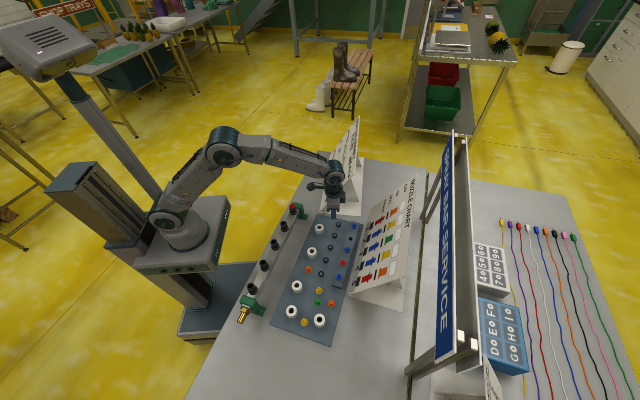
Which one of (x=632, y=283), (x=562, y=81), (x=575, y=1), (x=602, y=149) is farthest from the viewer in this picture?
(x=575, y=1)

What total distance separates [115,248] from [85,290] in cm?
141.8

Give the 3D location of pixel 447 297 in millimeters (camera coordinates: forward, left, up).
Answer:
(498, -254, -194)

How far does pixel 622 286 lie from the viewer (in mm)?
1672

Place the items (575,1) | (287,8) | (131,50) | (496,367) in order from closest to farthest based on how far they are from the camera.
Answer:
(496,367), (131,50), (575,1), (287,8)

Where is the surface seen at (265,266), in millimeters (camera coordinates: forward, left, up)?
(897, 195, -238)

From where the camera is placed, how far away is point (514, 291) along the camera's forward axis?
912 millimetres

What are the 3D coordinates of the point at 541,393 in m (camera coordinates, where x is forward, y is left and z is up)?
(0.721, -0.638, -0.557)

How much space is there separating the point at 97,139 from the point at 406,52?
16.317 ft

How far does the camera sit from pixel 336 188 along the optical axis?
85.9 cm

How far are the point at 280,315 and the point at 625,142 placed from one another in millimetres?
3898

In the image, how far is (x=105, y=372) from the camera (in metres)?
1.499

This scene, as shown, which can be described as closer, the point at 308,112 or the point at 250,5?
the point at 308,112

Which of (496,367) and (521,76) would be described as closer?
(496,367)

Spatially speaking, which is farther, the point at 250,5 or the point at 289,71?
the point at 250,5

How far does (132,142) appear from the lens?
10.131ft

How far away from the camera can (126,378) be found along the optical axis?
1474 millimetres

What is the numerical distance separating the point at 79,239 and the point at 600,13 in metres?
6.998

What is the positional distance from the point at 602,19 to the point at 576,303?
521.6cm

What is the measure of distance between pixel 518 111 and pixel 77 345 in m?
4.741

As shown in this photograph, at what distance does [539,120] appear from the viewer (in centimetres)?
295.6

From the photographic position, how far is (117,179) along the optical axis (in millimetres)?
2647

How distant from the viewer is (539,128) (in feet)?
9.364
